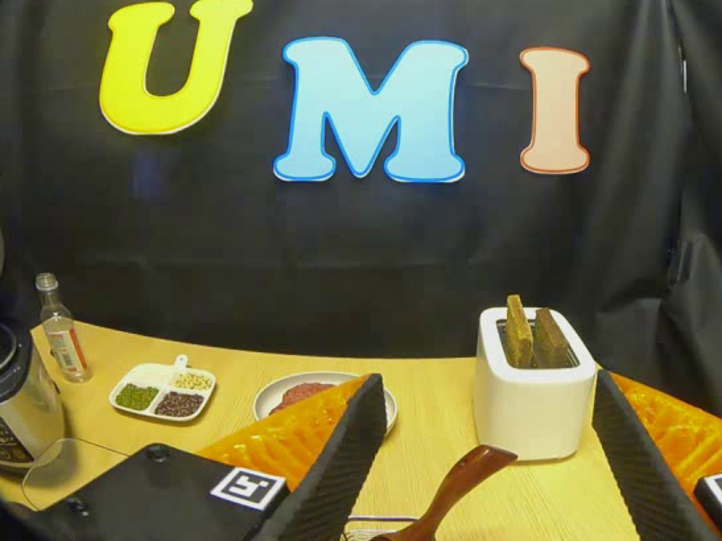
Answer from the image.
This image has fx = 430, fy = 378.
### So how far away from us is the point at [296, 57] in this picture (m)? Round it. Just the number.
0.71

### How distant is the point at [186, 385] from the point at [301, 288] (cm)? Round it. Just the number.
32

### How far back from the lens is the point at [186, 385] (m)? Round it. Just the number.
0.61

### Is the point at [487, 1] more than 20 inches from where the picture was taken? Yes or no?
Yes

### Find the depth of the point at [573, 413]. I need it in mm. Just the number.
397

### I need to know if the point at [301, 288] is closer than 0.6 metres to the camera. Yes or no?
No

